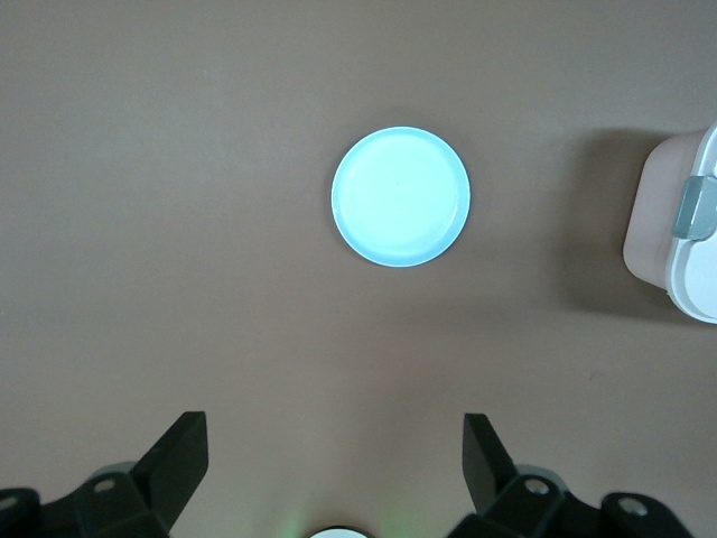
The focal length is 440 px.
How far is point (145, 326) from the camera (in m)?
0.638
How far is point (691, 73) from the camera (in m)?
0.567
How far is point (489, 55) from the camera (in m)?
0.565
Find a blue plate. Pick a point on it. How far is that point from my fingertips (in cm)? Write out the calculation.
Where the fingertips would meet: at (334, 438), depth ≈ 16.4 cm
Blue plate: at (401, 189), depth ≈ 59.3 cm
Forward = object depth − fingertip depth = 59.3 − 16.4 = 42.9 cm
Right of the fingertips ≈ 6.4 cm
Down from the fingertips ≈ -17.6 cm
Total distance = √(forward² + right² + down²) = √(42.9² + 6.4² + (-17.6)²) = 46.8 cm
